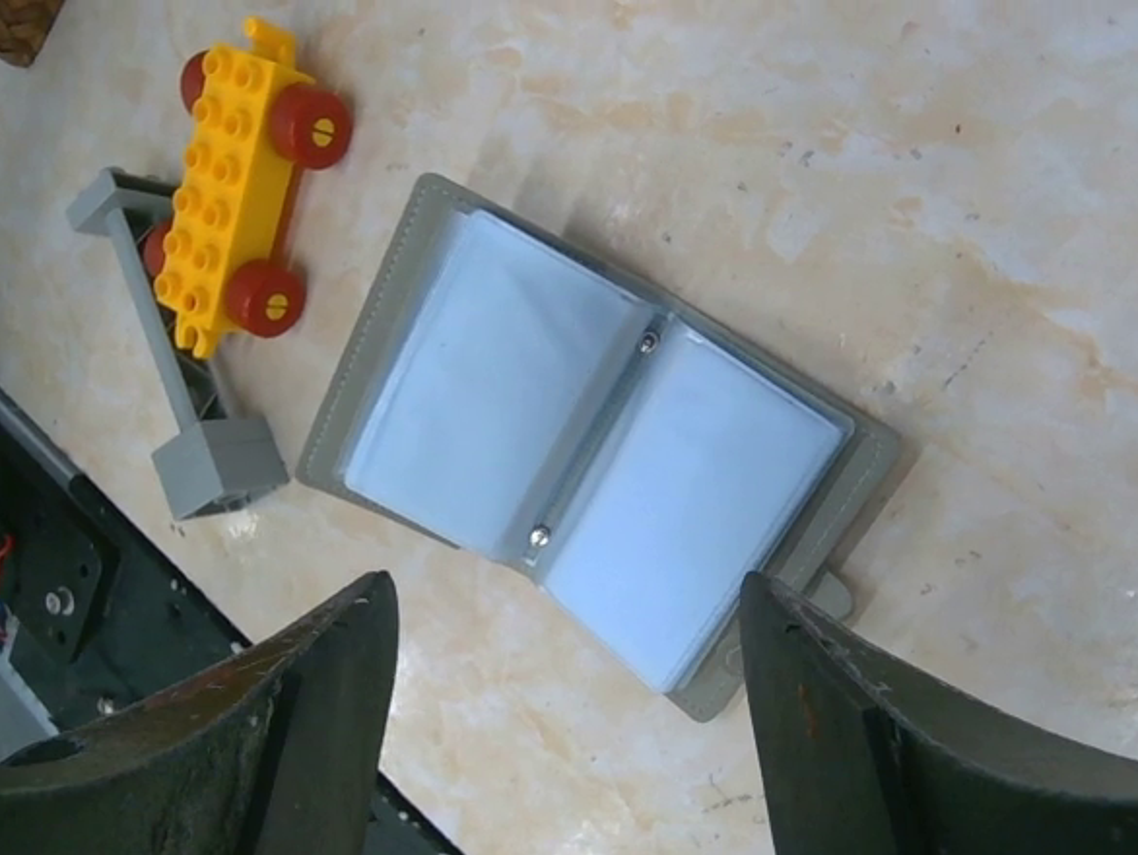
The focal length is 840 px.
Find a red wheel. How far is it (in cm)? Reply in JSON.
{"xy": [313, 125], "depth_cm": 28.8}
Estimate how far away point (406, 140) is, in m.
0.291
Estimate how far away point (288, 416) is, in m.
0.329
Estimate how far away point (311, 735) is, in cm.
9.9
